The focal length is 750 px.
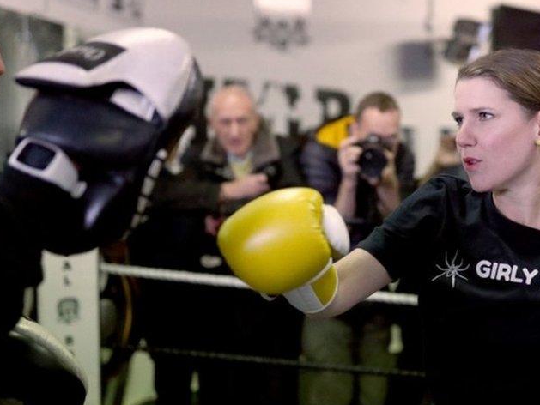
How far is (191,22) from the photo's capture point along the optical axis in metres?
4.74

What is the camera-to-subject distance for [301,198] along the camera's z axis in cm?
118

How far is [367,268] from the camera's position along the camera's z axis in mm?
1279

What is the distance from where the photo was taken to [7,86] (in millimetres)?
2800

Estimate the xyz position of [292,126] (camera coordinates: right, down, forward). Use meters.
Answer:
(0.14, -0.49, 4.83)

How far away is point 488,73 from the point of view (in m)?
1.23

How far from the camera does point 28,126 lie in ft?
2.63

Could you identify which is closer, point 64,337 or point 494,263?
point 494,263

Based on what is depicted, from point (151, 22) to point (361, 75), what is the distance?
1388mm

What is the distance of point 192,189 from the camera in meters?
2.38

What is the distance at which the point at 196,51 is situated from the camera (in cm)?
474

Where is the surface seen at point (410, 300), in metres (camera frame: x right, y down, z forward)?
(0.40, 0.28, 2.14)

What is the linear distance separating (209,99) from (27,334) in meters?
3.64

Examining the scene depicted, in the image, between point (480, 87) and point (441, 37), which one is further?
point (441, 37)

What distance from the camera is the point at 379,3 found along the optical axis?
4900 millimetres

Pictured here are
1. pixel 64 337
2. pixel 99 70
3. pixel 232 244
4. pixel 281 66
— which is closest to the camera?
pixel 99 70

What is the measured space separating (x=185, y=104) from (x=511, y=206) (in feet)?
2.19

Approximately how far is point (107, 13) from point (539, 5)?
3.09 m

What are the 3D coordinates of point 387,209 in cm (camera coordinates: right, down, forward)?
(36, 2, 232)

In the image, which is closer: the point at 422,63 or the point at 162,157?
the point at 162,157

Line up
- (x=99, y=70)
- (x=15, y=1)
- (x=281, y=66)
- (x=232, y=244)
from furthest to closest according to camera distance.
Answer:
(x=281, y=66), (x=15, y=1), (x=232, y=244), (x=99, y=70)

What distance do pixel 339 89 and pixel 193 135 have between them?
1.25m

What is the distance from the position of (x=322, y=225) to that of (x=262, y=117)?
1547mm
